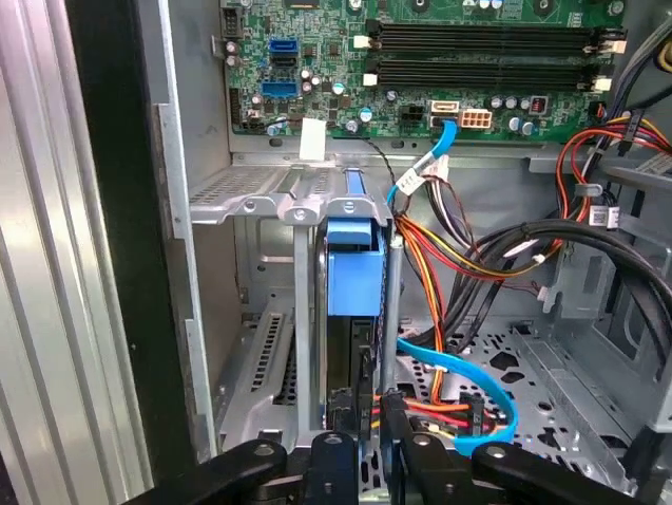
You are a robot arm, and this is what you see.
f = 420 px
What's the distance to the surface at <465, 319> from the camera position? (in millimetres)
346 mm.
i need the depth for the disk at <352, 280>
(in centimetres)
16.5 cm.
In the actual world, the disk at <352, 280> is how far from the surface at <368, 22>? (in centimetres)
16.5 cm.
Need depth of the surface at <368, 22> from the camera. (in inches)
9.6 in.
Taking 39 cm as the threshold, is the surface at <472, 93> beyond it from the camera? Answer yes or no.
No.
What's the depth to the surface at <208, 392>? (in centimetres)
17.1 cm.
